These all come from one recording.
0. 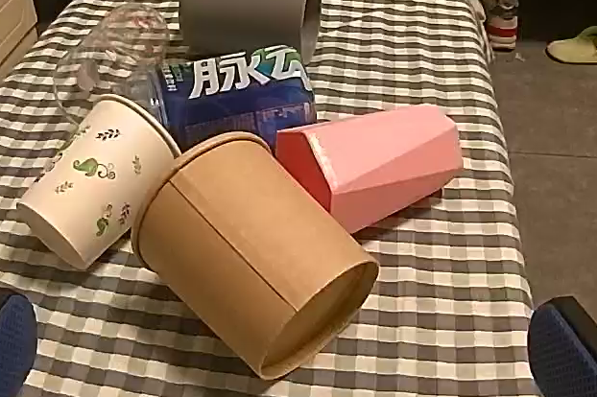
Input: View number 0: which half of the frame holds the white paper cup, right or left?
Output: left
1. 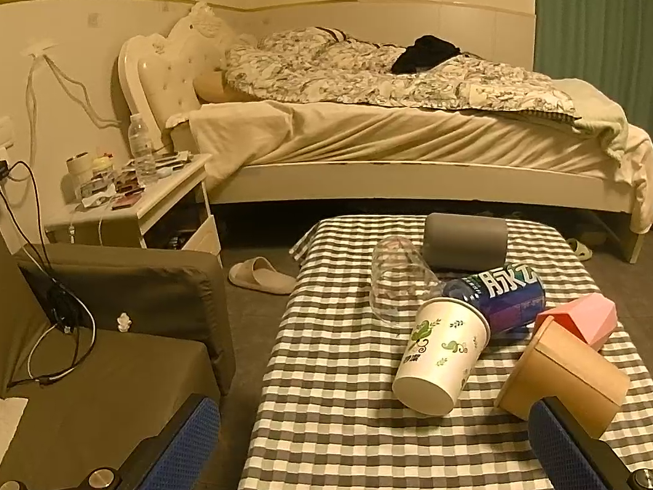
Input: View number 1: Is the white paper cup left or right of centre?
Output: right
